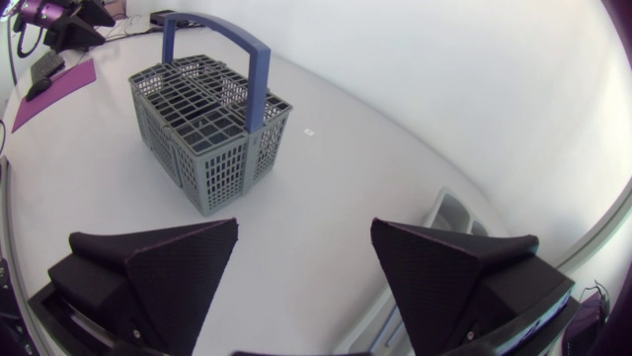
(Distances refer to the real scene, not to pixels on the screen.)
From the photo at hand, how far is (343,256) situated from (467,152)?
1.680 feet

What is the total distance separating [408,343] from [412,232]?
0.833 ft

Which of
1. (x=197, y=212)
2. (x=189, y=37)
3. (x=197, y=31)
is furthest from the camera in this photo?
(x=197, y=31)

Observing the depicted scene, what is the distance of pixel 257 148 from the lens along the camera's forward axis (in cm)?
26.2

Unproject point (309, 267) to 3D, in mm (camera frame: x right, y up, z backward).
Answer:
(3, -129, -268)

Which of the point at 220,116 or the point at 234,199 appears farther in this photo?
the point at 234,199

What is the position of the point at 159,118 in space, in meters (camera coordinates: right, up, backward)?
(-0.164, 0.054, -0.207)

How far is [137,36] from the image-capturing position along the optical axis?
2.071 feet

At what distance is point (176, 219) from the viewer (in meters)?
0.256

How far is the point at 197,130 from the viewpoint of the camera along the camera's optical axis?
208mm

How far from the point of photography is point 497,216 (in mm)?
476

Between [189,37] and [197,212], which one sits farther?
[189,37]

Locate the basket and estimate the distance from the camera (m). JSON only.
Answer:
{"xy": [222, 144], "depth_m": 0.208}

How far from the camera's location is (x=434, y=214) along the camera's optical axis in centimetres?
32.1

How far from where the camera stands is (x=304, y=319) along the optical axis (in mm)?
219

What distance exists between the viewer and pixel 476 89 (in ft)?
1.441

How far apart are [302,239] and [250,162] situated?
0.124 m

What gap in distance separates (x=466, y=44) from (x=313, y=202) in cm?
53.5
